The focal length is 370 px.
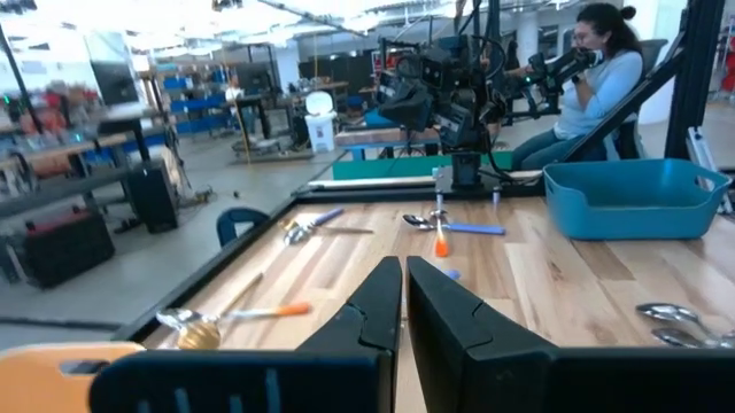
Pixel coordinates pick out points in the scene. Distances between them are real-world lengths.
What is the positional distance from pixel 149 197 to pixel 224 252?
329.4 centimetres

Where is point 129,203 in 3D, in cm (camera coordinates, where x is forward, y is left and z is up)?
(367.6, 239.9, 5.9)

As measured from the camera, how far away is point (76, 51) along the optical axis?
147.43 inches

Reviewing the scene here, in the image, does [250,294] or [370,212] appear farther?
[370,212]

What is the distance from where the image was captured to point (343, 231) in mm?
656

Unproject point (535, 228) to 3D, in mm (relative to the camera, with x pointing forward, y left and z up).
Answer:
(579, -259, -30)

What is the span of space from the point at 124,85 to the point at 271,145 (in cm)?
195.6

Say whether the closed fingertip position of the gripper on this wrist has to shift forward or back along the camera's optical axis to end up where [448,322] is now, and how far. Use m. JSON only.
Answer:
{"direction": "back", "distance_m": 0.043}

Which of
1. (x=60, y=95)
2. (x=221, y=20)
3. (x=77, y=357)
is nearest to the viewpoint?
(x=77, y=357)

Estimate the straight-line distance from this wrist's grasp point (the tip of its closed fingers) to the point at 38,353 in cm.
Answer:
32.8

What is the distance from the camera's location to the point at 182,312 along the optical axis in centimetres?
43.3

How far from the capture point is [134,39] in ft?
13.851

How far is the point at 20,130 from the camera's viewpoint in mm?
3177

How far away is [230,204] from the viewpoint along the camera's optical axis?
378.9cm

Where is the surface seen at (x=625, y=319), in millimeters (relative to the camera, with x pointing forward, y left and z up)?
(361, -251, -108)

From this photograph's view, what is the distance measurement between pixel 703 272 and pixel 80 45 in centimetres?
504.3

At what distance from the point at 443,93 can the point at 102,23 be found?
15.806 ft

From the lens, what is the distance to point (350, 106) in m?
4.977

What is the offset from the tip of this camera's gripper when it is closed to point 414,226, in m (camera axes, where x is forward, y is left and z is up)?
(0.533, -0.066, -0.010)

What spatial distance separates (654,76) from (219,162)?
5580mm

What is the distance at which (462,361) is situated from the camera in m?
0.060

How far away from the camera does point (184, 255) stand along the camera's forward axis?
2805 millimetres

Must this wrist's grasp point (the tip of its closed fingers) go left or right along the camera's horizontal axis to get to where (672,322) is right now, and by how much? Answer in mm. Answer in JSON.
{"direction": "right", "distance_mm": 276}

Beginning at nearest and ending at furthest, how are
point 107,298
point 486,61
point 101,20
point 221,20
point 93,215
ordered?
point 486,61 → point 107,298 → point 93,215 → point 101,20 → point 221,20

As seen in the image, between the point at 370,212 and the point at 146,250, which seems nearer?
the point at 370,212

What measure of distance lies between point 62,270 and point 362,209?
9.367 feet

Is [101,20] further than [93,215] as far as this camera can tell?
Yes
